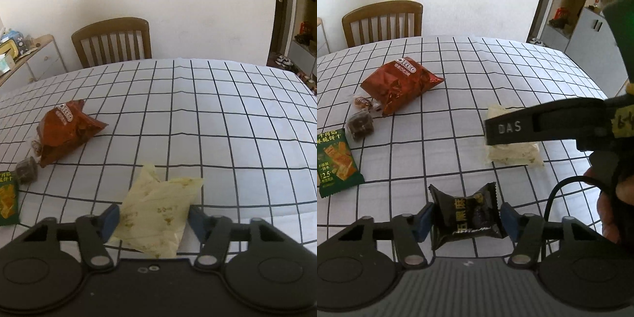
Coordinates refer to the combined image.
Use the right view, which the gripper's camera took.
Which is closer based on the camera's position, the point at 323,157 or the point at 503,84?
the point at 323,157

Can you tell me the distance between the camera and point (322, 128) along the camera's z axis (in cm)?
19.3

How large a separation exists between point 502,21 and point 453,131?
1.061 m

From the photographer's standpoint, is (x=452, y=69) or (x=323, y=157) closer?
(x=323, y=157)

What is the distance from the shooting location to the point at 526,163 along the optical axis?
20.6 centimetres

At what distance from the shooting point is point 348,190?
0.160 meters

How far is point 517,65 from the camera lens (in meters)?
0.346

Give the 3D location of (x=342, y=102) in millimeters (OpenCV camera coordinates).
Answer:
(-209, -91, 223)

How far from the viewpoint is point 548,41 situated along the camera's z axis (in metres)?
2.209

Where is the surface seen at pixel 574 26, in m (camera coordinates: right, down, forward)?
(1.328, -1.731, 1.671)

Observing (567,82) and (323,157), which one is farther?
(567,82)

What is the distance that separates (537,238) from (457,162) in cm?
14.0

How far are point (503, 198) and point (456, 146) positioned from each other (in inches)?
3.12

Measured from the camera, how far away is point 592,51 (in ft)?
5.122

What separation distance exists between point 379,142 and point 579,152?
10.74 inches

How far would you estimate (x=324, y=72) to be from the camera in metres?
0.262

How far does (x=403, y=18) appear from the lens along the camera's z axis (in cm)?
66.9
